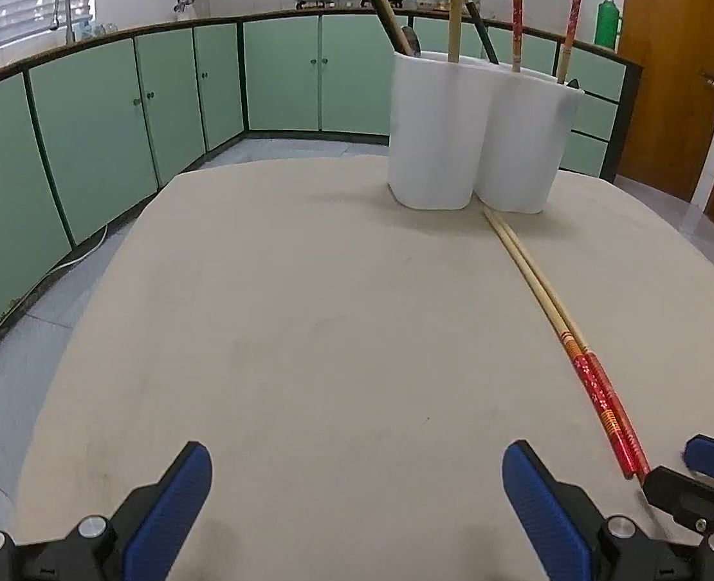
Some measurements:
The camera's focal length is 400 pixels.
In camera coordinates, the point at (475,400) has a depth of 16.7 centimeters.
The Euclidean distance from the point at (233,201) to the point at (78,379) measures 20.0 centimeters.
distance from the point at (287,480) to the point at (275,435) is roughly 2.1 centimeters
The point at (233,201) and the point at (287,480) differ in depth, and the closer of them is the point at (287,480).
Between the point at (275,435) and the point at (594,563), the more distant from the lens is the point at (275,435).
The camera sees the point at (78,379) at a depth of 16.9 centimeters.
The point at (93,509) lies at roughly 11.5 centimeters from the camera.
